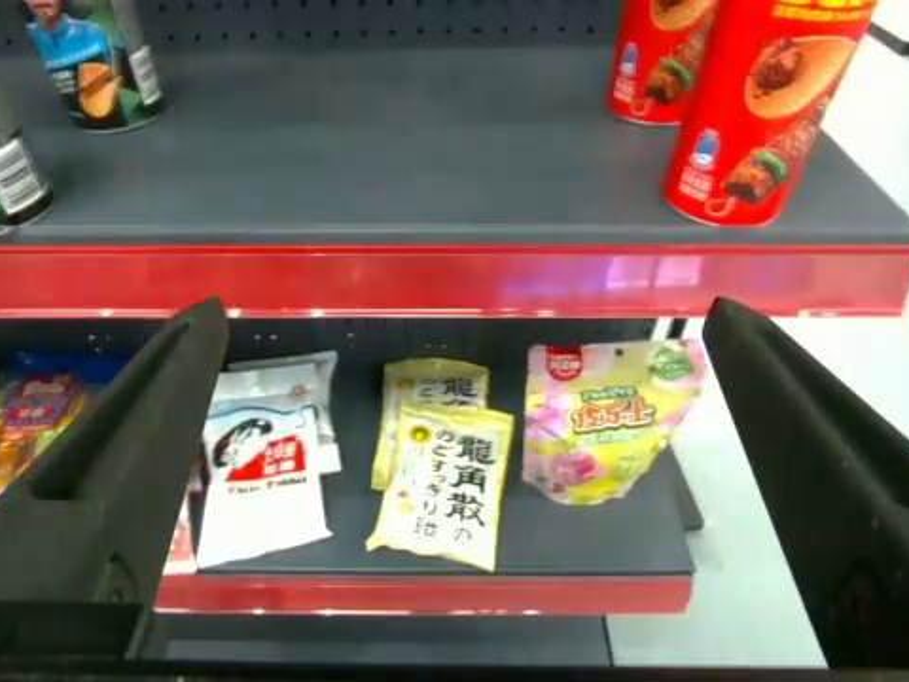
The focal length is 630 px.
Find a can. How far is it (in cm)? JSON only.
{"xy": [784, 40], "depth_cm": 27.9}
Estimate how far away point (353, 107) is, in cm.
46.8
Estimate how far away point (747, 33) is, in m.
0.285
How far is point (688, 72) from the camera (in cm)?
40.9
